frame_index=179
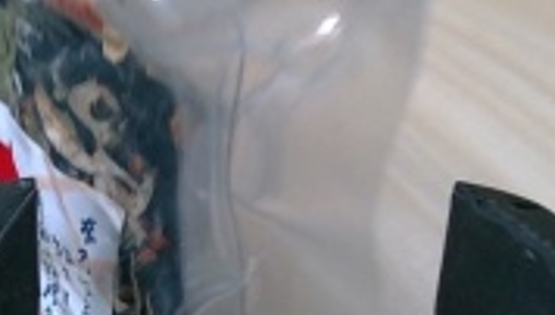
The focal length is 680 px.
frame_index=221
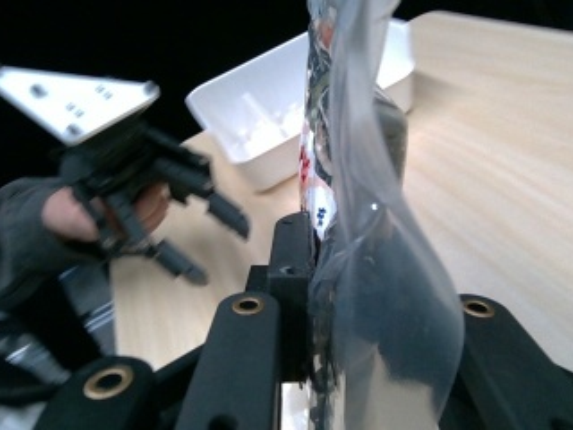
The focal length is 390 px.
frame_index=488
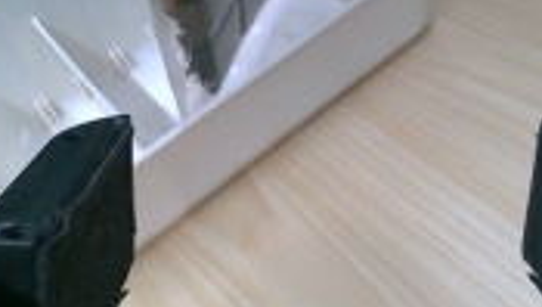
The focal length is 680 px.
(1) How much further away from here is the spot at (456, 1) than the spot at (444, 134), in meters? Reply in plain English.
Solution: Looks like 0.054 metres.
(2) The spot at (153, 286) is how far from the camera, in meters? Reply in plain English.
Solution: Around 0.288 metres.
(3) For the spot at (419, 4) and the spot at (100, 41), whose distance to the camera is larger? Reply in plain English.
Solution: The farther one is the spot at (100, 41).
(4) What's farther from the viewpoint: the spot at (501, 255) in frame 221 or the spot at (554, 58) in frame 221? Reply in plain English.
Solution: The spot at (554, 58) in frame 221 sits farther back.
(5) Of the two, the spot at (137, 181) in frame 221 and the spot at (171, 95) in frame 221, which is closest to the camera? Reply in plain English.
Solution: The spot at (137, 181) in frame 221 sits closer.
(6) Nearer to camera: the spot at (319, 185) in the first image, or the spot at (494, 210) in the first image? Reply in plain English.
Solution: The closer one is the spot at (494, 210) in the first image.
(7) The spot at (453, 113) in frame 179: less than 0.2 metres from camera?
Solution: no
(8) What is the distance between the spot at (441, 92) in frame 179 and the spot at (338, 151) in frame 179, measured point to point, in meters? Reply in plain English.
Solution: roughly 0.055 metres
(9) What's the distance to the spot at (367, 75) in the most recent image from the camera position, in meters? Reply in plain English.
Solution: Somewhere near 0.328 metres.
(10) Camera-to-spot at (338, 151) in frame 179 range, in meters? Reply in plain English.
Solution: Its depth is about 0.315 metres.
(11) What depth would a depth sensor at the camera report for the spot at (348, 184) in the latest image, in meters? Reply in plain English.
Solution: Its depth is about 0.289 metres.
